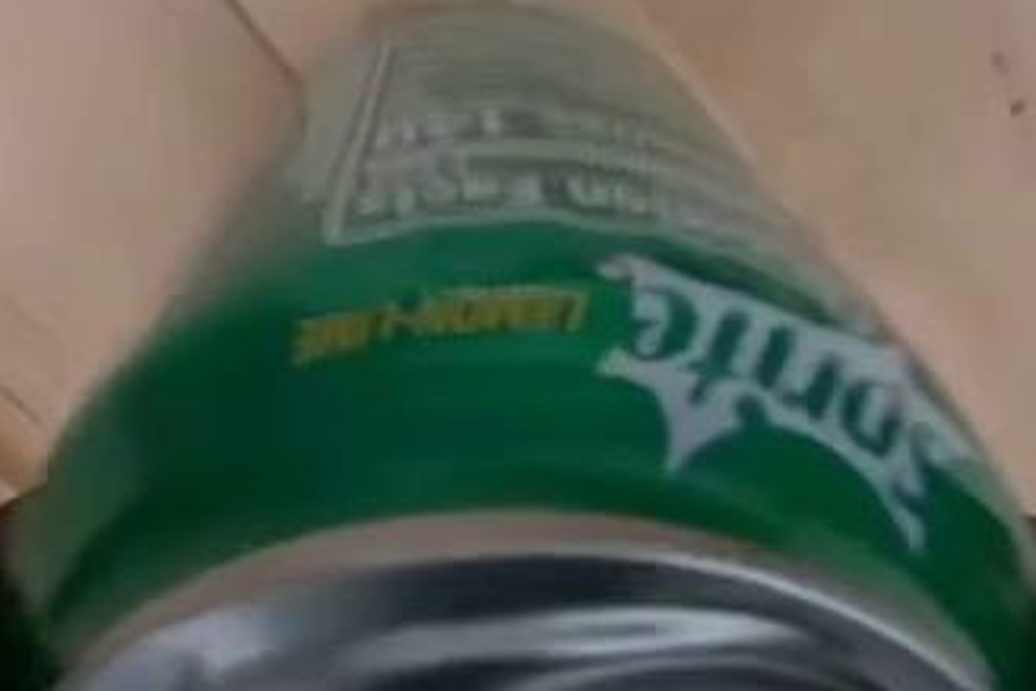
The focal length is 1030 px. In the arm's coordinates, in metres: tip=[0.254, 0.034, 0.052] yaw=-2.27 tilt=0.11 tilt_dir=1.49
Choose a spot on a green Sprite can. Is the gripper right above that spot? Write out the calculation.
Green Sprite can: at (533, 572)
Going straight down, the gripper lands at: (496, 276)
Gap right in the image: about 0.001 m
Gap up in the image: about 0.028 m, after correcting for the viewing angle (in raw pixels, the point is below the landing spot)
Image right, in the arm's axes = (cos(yaw), sin(yaw)) = (cos(-2.27), sin(-2.27)) = (-0.644, -0.765)
Image up, in the arm's axes = (-sin(yaw), cos(yaw)) = (0.765, -0.644)
Move = gap right * image right + gap up * image up = 0.001 * (-0.644, -0.765) + 0.028 * (0.765, -0.644) = (0.021, -0.019) m
Goal = tip + move = (0.254, 0.034) + (0.021, -0.019) = (0.275, 0.015) m
Length of the move = sqrt(0.021^2 + (-0.019)^2) = 0.028 m
Lined up (within 0.02 m)? 0.028 >= 0.02, so no
